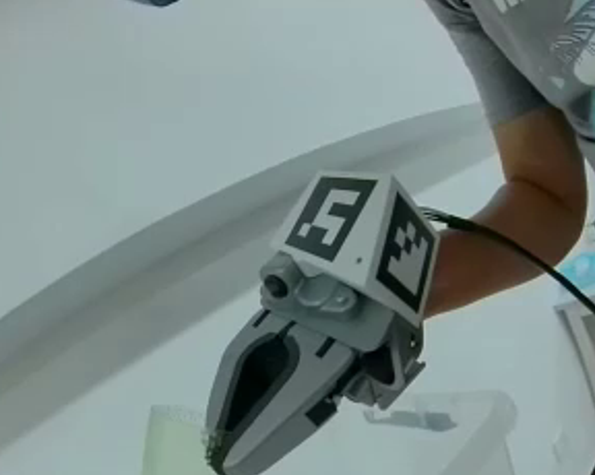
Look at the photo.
Which is farther away in this picture, the surface at column 480, row 354 or the surface at column 230, row 296?

the surface at column 480, row 354

distance camera the surface at column 38, row 308
Round it.

approximately 39 centimeters

Looking at this photo, what's the depth of the surface at column 87, row 449? Round it.

approximately 40 centimeters

Out of the surface at column 162, row 252 and the surface at column 54, row 240, which is closer in?

the surface at column 54, row 240

Say the depth of the surface at column 141, row 440. Round it.

approximately 44 centimeters

The surface at column 162, row 252 and the surface at column 230, row 296: distance? Round it.

approximately 16 centimeters

